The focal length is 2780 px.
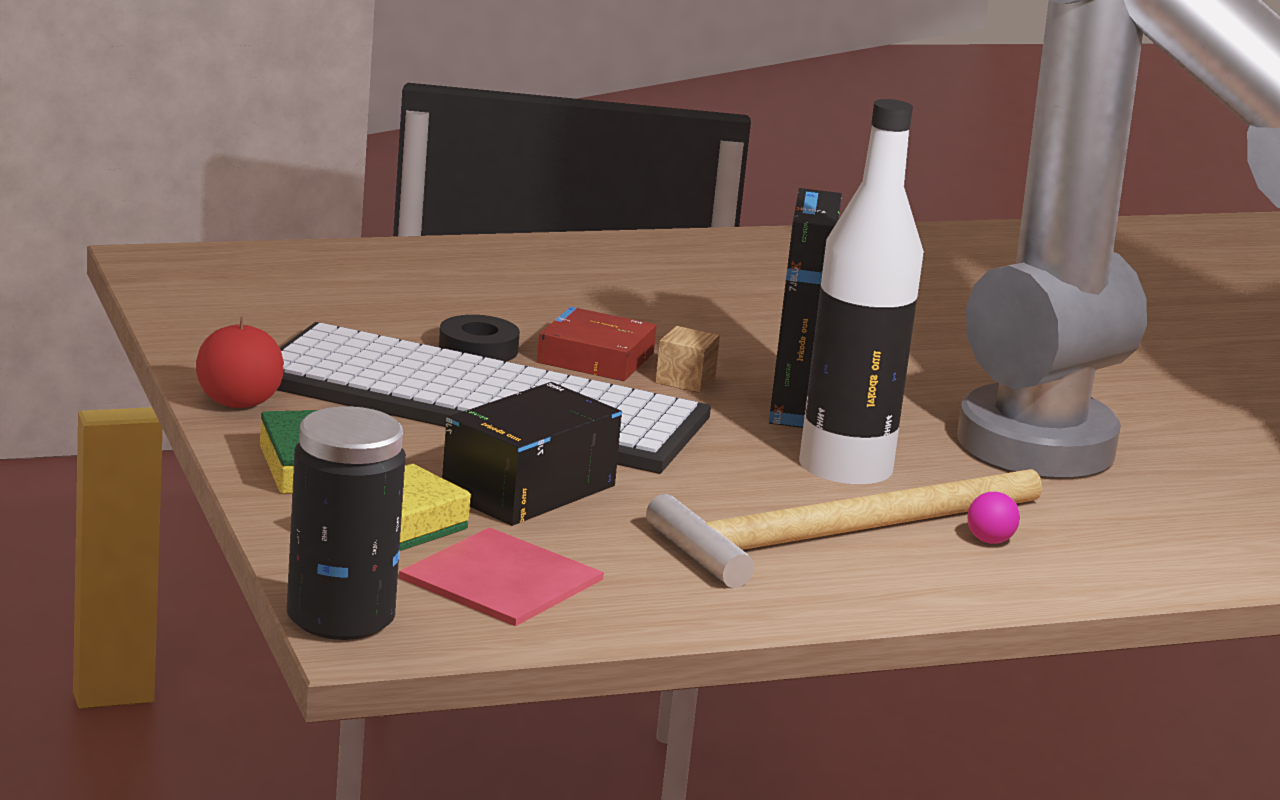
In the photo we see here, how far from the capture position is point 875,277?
2.138 metres

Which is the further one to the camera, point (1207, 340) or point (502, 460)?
point (1207, 340)

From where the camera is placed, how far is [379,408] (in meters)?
2.245

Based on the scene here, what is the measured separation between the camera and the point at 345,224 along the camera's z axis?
431.4 centimetres

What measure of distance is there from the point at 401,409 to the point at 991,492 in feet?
1.574

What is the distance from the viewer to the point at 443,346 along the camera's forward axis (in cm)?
237.8

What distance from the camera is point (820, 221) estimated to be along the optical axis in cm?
224.2

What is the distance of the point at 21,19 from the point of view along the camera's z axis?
4.018 metres

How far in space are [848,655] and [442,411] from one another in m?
0.443

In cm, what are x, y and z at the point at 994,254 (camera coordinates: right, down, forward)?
(35.3, -14.5, 276.8)

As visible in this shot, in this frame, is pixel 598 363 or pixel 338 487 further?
pixel 598 363

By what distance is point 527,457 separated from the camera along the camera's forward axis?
2.058 meters

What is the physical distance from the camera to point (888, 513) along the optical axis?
2118 millimetres

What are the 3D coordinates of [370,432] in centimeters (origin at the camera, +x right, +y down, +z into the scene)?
(-17.9, 2.2, 184.4)

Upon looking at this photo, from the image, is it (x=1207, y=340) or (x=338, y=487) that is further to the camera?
(x=1207, y=340)

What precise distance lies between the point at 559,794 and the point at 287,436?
147.2 cm

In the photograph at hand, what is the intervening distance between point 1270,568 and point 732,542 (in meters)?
0.422

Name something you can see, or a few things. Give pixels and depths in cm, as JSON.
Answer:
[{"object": "box", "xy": [596, 343], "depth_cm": 236.0}, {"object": "keyboard", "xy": [469, 384], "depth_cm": 227.7}]
